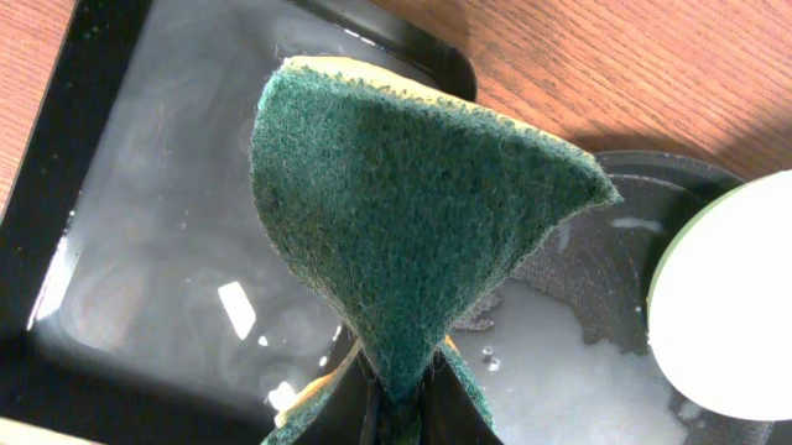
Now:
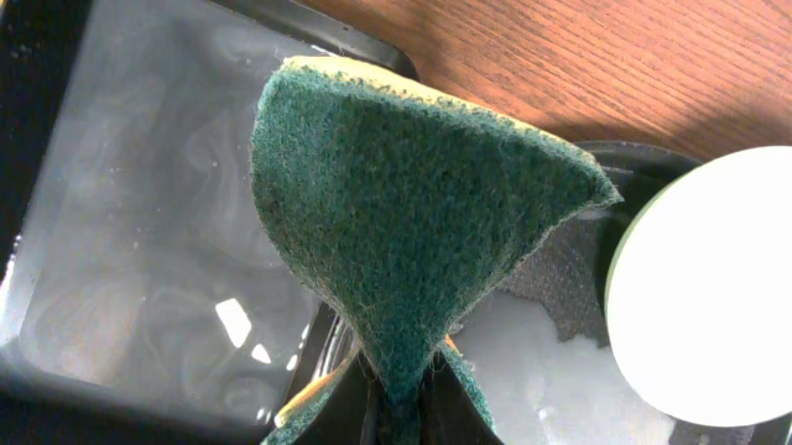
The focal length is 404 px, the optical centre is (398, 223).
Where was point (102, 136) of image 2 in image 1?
[157, 118]
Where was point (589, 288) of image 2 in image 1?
[618, 295]
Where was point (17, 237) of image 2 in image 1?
[71, 213]
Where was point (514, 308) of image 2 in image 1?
[543, 310]
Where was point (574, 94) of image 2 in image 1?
[617, 104]
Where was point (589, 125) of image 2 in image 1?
[629, 135]
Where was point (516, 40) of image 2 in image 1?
[565, 47]
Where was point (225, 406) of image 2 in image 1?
[258, 388]
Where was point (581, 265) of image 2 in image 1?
[611, 271]
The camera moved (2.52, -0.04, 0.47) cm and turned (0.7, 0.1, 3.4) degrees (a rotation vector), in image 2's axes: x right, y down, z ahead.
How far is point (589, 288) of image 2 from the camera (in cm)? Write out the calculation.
Match in image 1: (618, 295)
Lens distortion: small
Without the rotation = (618, 295) rotated by (-0.7, -0.1, -3.4) degrees = (622, 287)
Disparity in x = 622 - 589 = 33 px
Pixels from centre = 622 - 398 = 224 px
Depth = (focal length · move right - pixels from centre · move ahead) / disparity = (404 · 2.52 - 224 · 0.47) / 33 = (1018.08 - 105.28) / 33 = 912.8 / 33 = 27.7 cm
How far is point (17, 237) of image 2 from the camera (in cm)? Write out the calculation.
Match in image 1: (71, 213)
Lens distortion: small
Without the rotation = (71, 213) rotated by (-0.7, -0.1, -3.4) degrees = (70, 237)
Disparity in x = 70 - 17 = 53 px
Pixels from centre = 70 - 398 = -328 px
Depth = (focal length · move right - pixels from centre · move ahead) / disparity = (404 · 2.52 - (-328) · 0.47) / 53 = (1018.08 - (-154.16)) / 53 = 1172.24 / 53 = 22.1 cm
